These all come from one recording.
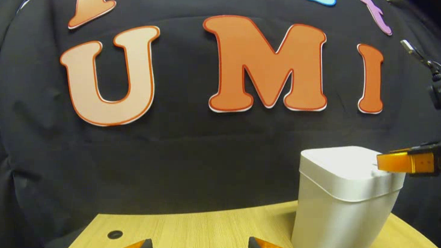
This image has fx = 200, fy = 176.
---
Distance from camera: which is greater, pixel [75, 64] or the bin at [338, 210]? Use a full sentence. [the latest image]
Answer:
Between pixel [75, 64] and the bin at [338, 210], the greater distance from the camera belongs to pixel [75, 64].
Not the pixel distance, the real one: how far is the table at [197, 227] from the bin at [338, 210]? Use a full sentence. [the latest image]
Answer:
In the real scene, the table at [197, 227] and the bin at [338, 210] are separated by 42.5 cm, point to point.
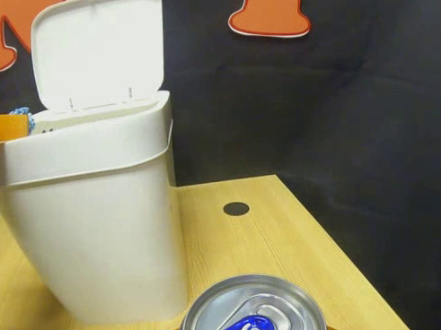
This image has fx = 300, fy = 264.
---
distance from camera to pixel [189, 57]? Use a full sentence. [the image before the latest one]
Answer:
The distance from the camera to pixel [189, 57] is 45.7 cm.
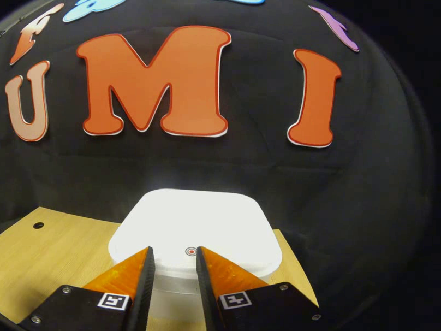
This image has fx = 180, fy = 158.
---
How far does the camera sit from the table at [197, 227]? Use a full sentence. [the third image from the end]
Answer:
The table at [197, 227] sits 50.7 cm from the camera.
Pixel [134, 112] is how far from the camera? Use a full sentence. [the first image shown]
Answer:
The range from the camera to pixel [134, 112] is 45.5 cm.
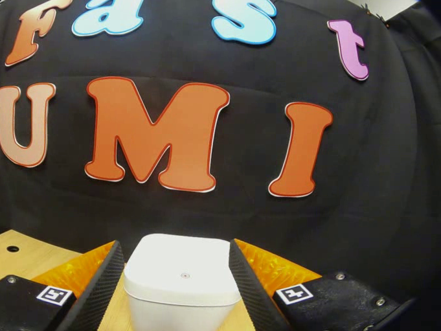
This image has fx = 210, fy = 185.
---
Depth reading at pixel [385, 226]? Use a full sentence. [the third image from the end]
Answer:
The camera sees pixel [385, 226] at a depth of 61.7 cm.
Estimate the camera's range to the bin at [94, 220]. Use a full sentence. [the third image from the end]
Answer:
In camera coordinates, the bin at [94, 220] has a depth of 23.0 cm.
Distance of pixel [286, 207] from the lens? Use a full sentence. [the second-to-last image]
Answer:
The z-distance from the camera to pixel [286, 207] is 54.1 cm.
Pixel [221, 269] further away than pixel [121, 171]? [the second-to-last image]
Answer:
no
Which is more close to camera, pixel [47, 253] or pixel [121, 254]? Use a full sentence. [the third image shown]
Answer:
Out of pixel [47, 253] and pixel [121, 254], closest to the camera is pixel [121, 254].
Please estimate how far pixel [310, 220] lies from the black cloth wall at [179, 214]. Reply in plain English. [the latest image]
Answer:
Straight-line distance, pixel [310, 220] to the black cloth wall at [179, 214]: 41.7 cm.
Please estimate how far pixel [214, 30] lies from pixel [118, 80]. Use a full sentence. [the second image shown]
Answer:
Pixel [214, 30] and pixel [118, 80] are 21.2 cm apart.
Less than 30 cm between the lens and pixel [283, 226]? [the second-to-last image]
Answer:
no
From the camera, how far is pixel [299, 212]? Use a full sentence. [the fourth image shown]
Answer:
Pixel [299, 212] has a depth from the camera of 59.3 cm.
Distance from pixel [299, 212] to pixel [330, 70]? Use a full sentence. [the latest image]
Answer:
The segment joining pixel [330, 70] and pixel [299, 212] has a length of 49.4 cm.
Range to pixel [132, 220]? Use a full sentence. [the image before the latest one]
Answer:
From where the picture was taken, pixel [132, 220] is about 19.8 cm away.
